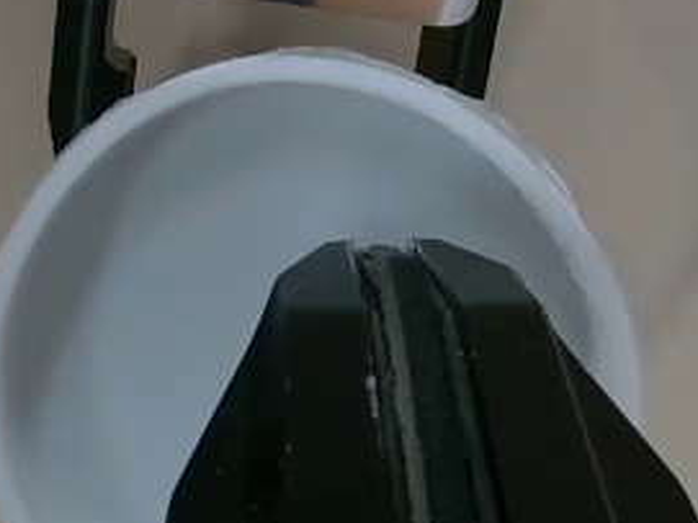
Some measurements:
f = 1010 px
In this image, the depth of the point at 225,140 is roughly 11.2cm.
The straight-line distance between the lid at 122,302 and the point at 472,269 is 4.3cm.
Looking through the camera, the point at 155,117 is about 10.7cm away.
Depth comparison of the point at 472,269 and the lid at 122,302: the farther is the lid at 122,302.
